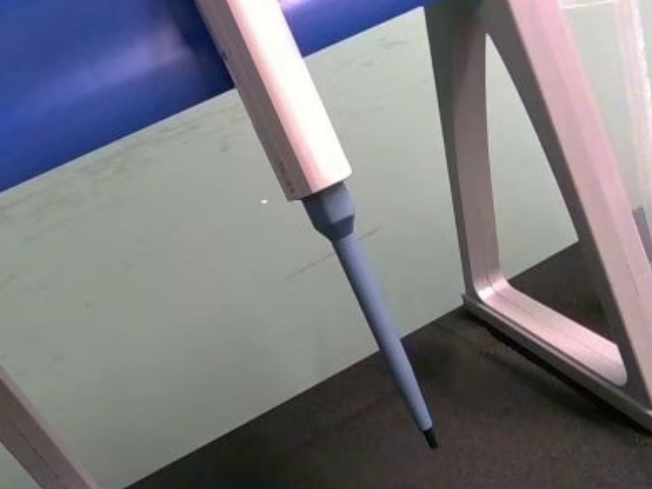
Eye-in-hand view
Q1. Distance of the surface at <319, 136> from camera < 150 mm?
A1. no

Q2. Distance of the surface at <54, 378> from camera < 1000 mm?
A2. yes

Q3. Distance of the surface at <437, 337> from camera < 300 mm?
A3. no

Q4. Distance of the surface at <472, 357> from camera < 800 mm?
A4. yes

